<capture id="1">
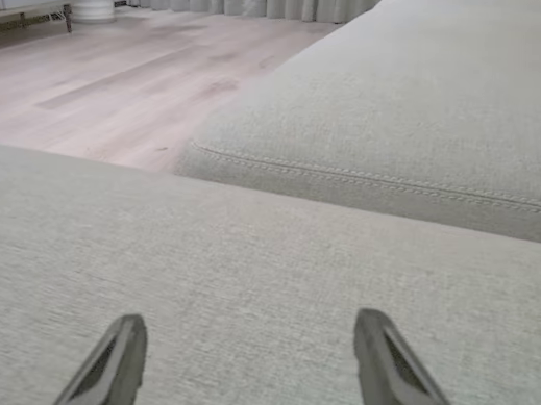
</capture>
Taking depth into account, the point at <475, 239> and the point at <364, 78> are 354 mm apart.
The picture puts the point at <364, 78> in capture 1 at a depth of 590 mm.
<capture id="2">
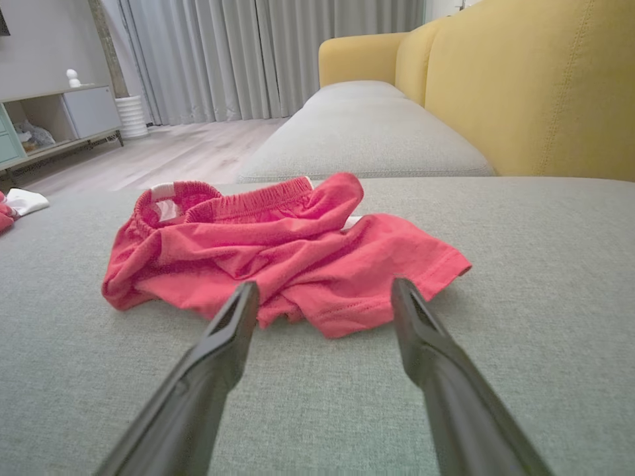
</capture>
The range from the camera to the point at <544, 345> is 191 mm.
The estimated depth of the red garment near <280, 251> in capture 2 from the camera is 222 mm.
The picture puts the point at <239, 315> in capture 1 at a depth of 178 mm.
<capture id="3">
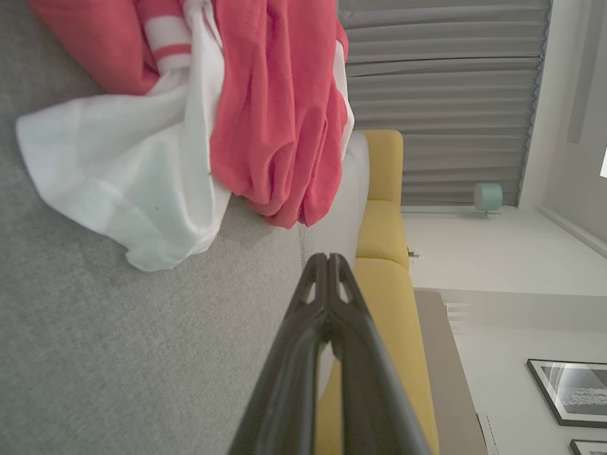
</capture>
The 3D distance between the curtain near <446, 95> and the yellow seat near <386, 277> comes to 2680 mm.
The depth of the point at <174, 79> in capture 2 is 3710 mm.
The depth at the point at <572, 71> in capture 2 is 514 mm.
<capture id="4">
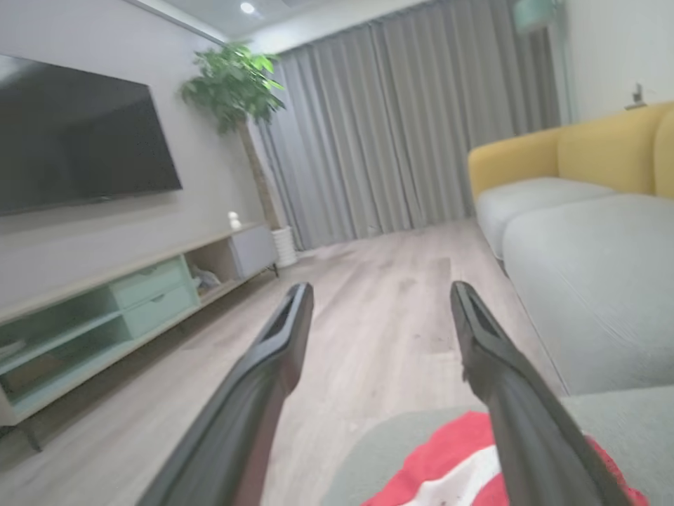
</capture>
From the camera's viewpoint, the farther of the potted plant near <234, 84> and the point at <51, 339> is the potted plant near <234, 84>.
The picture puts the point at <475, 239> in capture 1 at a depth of 269 mm.
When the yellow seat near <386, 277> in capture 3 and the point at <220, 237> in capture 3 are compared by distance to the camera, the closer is the point at <220, 237> in capture 3.
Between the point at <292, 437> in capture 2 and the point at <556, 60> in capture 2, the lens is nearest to the point at <292, 437> in capture 2.
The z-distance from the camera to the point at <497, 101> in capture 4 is 3212 mm.
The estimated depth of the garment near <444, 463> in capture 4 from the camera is 225 mm.
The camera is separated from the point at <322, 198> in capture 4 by 3951 mm.
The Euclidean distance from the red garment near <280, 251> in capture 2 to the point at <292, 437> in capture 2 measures 113 mm.
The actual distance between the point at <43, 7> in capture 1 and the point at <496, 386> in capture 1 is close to 3033 mm.
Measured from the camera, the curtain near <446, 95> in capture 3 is 3303 mm away.
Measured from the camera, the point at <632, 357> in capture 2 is 179 mm away.
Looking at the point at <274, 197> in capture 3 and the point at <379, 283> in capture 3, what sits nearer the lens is the point at <274, 197> in capture 3.
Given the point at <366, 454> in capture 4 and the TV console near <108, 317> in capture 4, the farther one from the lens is the TV console near <108, 317> in capture 4.
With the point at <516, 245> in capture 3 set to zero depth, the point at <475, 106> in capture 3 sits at 743 mm.
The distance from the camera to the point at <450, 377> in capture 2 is 69 mm.
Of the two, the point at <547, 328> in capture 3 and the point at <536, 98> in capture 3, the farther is the point at <536, 98> in capture 3.
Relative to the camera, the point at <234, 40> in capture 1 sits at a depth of 2917 mm.
